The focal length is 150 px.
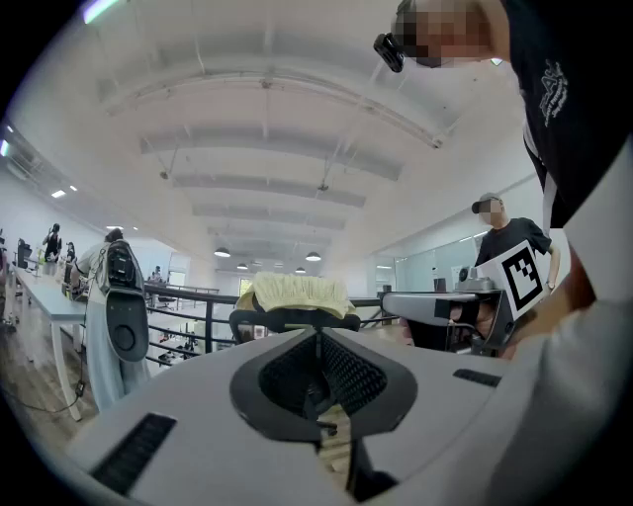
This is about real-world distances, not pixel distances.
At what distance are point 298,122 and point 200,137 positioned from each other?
6.054 feet

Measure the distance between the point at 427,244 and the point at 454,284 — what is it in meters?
1.368

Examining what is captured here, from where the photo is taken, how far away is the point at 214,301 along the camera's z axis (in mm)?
1183

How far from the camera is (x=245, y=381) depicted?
0.152ft

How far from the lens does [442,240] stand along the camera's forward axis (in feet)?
10.833

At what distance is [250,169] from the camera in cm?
293.2

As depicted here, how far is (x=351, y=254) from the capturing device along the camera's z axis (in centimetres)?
474.7

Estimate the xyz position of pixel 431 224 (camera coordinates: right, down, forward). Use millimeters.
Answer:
(2063, -510, 2261)

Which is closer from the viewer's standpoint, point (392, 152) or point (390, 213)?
point (392, 152)

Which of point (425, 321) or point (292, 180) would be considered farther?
point (292, 180)

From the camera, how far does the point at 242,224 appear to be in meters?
4.632

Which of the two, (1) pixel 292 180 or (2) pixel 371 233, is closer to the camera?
(1) pixel 292 180

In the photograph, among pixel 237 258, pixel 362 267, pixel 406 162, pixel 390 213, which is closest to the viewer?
pixel 406 162

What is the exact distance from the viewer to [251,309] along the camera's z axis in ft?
1.705

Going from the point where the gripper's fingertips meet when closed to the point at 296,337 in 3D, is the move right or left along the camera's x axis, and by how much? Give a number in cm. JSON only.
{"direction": "left", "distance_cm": 2.2}

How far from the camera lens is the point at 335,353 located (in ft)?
0.282

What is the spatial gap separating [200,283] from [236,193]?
151.99 inches

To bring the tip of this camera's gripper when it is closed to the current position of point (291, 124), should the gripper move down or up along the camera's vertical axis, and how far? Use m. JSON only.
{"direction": "up", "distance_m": 2.180}

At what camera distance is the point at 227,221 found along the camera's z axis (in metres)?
4.433

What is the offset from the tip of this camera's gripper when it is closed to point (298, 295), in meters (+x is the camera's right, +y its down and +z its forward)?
(-0.059, 0.065, 0.300)

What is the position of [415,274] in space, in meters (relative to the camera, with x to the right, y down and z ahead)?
(3.344, 0.708, 4.455)

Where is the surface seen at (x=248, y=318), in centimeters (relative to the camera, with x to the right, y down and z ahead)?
(-24.9, 24.3, 49.8)

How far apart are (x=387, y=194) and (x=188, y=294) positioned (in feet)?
13.330

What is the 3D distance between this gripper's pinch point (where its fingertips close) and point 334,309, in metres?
0.347

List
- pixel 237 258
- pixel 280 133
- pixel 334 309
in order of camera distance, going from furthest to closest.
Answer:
pixel 237 258
pixel 280 133
pixel 334 309

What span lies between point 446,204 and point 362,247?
97.53 inches

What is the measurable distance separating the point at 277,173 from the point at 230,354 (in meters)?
3.661
